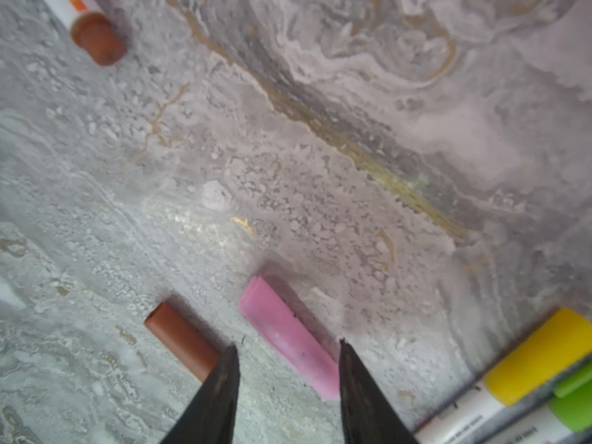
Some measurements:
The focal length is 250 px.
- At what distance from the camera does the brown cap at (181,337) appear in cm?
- 10.2 cm
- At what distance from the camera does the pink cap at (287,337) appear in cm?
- 9.5 cm
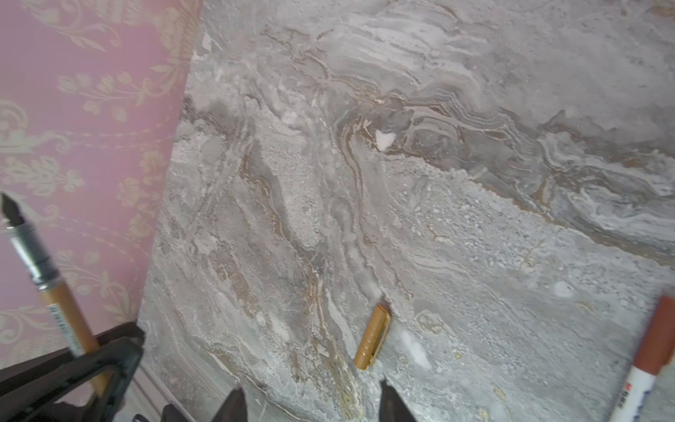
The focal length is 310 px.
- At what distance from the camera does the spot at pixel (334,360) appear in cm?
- 30.6 cm
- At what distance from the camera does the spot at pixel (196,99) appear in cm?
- 48.5 cm
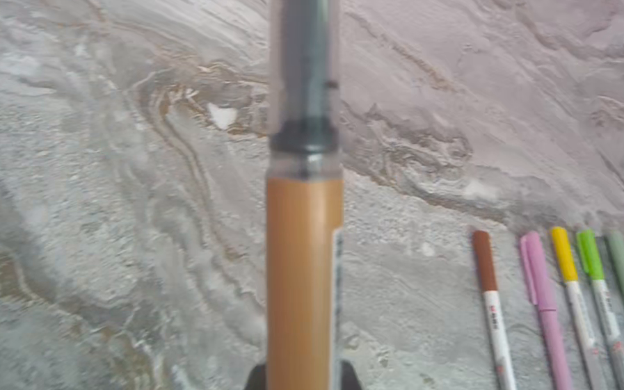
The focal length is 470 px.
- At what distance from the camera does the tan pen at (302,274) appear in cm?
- 7.1 cm
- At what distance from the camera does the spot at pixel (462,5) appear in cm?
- 48.7 cm
